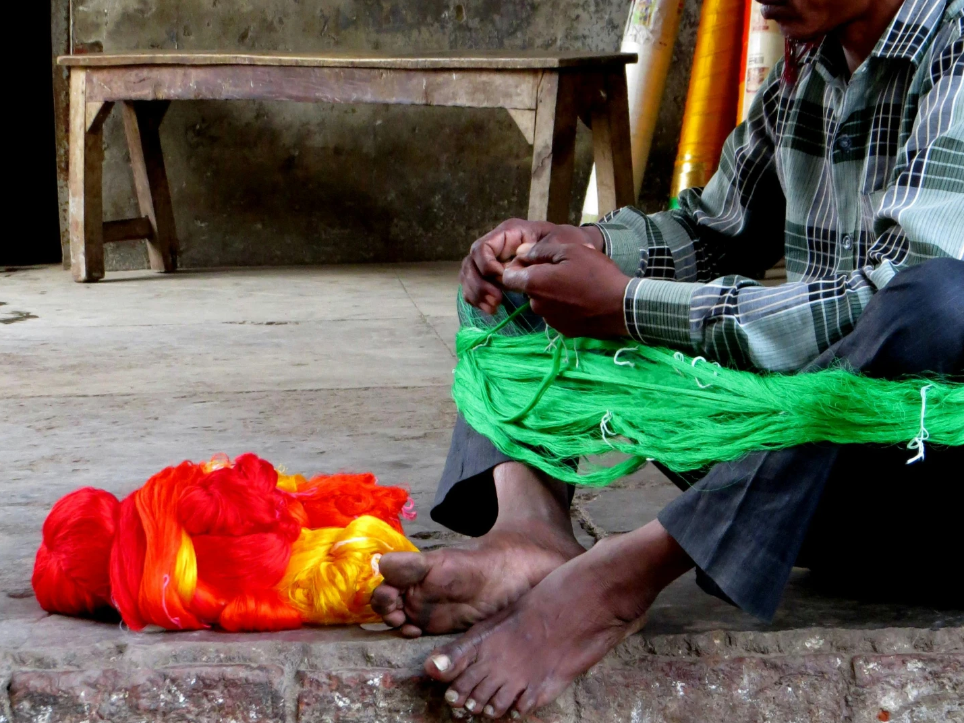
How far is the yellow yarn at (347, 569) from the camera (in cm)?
177.4
